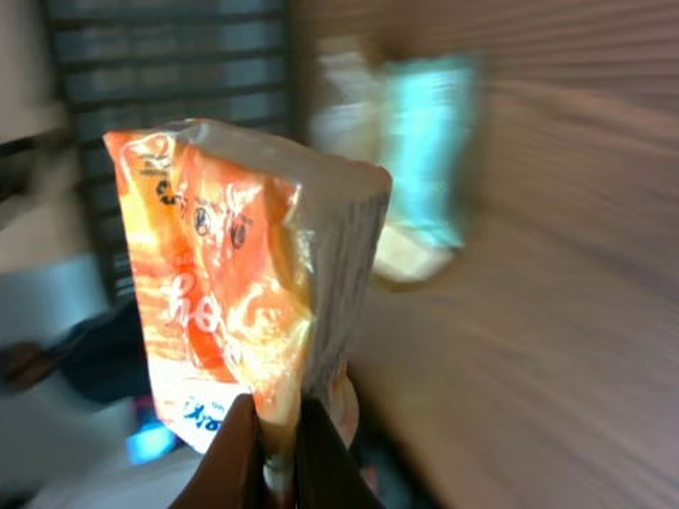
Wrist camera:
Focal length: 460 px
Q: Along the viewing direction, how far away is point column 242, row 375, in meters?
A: 0.088 m
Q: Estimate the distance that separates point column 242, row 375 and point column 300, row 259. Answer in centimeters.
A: 2.8 cm
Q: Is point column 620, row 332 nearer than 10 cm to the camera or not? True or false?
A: false
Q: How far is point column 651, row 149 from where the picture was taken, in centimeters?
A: 20.7 cm
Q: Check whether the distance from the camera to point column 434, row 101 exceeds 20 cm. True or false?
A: true
